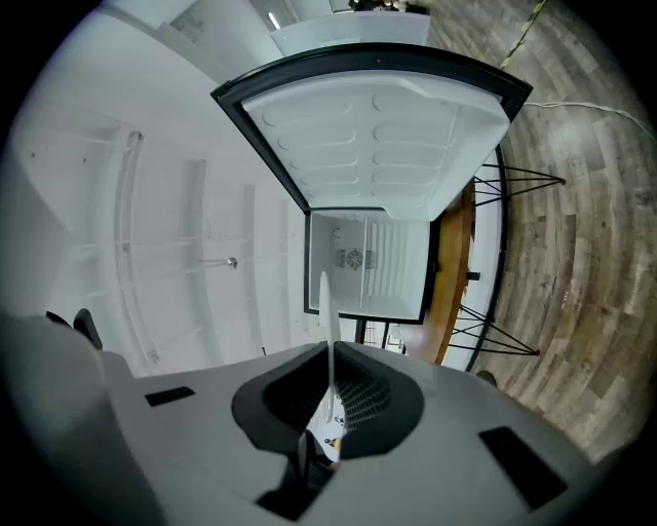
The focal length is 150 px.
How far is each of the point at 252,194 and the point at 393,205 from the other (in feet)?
15.141

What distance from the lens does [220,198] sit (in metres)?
3.142

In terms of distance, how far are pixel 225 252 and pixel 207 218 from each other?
89.9cm

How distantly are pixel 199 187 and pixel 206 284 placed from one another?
2.172m

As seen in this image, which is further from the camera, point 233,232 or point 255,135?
point 233,232

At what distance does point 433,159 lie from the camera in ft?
1.118

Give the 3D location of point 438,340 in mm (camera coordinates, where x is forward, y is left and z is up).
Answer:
(574, -495, -350)

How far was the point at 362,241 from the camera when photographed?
0.863 m

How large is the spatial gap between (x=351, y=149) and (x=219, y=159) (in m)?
4.101

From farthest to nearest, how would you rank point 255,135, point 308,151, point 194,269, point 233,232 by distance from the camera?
point 233,232 → point 194,269 → point 308,151 → point 255,135

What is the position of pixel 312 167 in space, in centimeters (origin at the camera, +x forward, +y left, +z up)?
(44.0, 5.3, 29.8)

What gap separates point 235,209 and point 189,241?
1467 mm

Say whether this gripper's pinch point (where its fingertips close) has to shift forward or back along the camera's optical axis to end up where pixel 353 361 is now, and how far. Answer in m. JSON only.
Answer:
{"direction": "back", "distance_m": 0.028}

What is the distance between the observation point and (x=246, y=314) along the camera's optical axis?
3847 mm

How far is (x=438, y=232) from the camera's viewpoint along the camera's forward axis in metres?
0.661

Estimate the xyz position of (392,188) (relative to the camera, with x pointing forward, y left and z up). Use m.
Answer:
(0.513, -0.231, 0.273)

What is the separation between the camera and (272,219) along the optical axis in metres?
4.110

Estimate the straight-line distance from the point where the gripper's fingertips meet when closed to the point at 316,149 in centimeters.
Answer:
44.3

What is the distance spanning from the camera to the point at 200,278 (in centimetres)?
275.8

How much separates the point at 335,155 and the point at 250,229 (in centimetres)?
436.8

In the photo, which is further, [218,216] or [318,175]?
[218,216]

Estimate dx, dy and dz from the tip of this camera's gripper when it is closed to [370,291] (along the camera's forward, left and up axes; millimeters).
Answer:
(797, -249, -115)

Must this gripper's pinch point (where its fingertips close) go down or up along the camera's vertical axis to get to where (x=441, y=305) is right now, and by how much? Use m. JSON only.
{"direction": "down", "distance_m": 0.140}

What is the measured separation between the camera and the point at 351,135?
311mm

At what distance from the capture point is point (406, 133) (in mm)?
280

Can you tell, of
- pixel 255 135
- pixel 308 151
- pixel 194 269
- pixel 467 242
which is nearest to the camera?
pixel 255 135

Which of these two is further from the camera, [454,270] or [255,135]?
[454,270]
